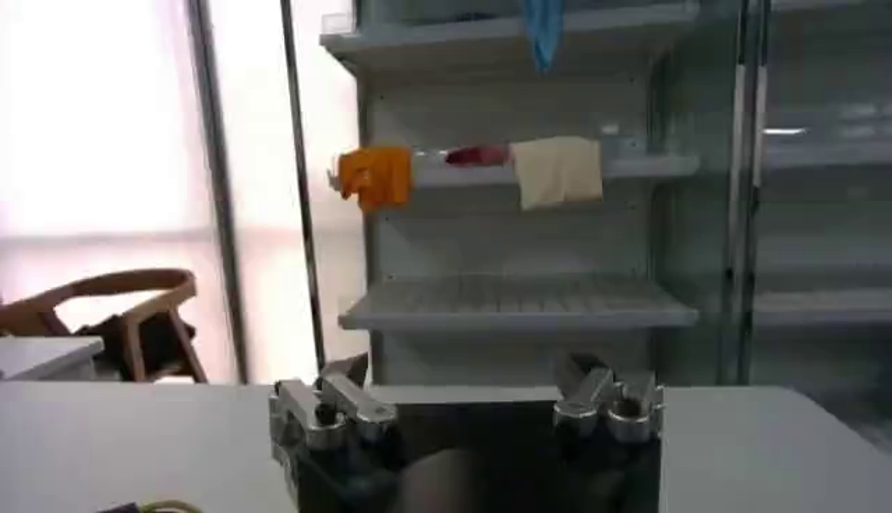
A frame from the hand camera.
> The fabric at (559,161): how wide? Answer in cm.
The fabric at (559,161): about 19.2 cm.
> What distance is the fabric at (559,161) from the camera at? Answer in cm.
Roughly 109.4 cm from the viewpoint.
